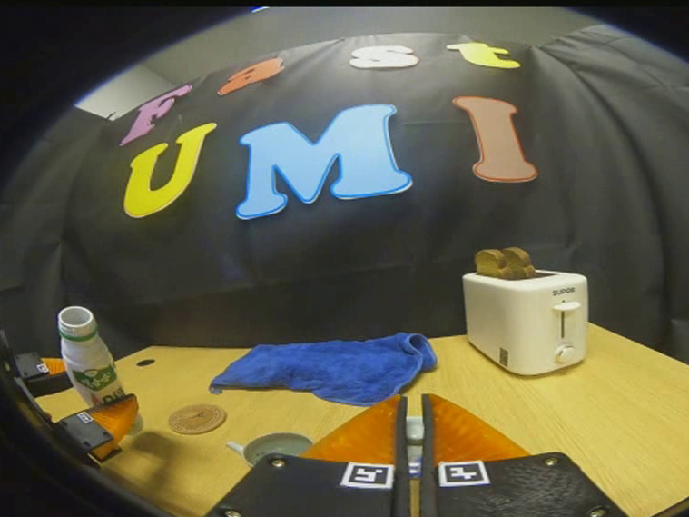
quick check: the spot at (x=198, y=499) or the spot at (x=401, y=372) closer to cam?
spot at (x=198, y=499)

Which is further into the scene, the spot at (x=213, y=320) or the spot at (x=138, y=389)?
spot at (x=213, y=320)

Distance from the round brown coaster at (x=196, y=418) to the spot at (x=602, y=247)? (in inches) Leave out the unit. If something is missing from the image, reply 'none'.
30.8

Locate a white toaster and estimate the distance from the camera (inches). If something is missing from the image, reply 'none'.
(x=527, y=322), 11.3 inches

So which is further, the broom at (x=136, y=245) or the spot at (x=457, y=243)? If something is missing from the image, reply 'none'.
none

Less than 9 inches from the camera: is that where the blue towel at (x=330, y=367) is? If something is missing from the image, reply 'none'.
no

